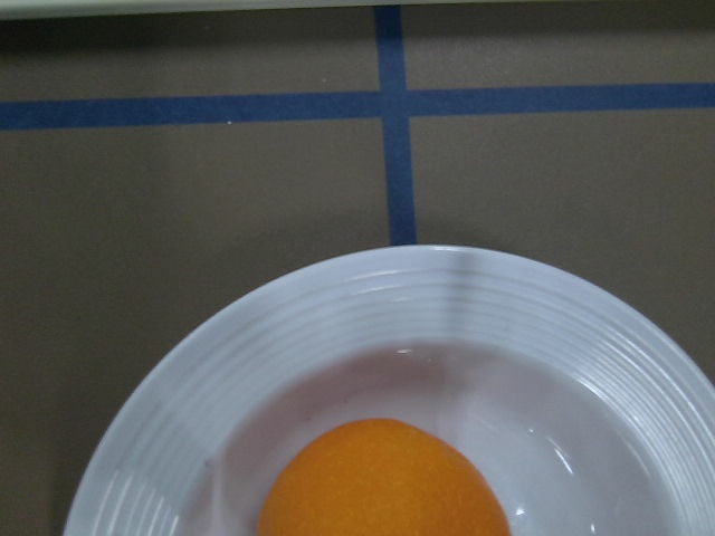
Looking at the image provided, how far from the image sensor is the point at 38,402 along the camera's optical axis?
0.187m

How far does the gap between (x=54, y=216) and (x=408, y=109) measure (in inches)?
5.44

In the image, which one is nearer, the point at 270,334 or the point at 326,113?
the point at 270,334

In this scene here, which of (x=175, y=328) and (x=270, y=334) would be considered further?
(x=175, y=328)

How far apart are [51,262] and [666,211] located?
237 mm

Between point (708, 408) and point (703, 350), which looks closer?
point (708, 408)

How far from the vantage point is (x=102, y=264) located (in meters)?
0.190

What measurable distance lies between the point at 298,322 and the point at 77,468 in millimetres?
101

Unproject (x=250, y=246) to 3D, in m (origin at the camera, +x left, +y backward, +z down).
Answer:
(0.040, -0.194, -0.009)

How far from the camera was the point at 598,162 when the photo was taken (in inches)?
8.14

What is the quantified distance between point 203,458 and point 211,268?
6.7 cm

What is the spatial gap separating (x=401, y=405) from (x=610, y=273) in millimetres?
99

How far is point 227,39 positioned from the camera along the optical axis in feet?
0.646

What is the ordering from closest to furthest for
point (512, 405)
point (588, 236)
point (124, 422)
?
point (124, 422) → point (512, 405) → point (588, 236)

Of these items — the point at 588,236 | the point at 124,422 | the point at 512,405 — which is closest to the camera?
the point at 124,422

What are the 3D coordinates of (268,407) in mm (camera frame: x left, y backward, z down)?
(29, -169, 45)

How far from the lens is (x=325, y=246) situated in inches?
7.72

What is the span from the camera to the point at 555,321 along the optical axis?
0.172 meters

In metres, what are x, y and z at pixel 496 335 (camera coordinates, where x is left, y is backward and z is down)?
(-0.047, -0.174, 0.022)

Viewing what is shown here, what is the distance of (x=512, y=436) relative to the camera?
0.619 feet

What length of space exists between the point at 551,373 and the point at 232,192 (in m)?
0.131

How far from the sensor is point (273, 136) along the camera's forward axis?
7.74 inches

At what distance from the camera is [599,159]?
207 millimetres
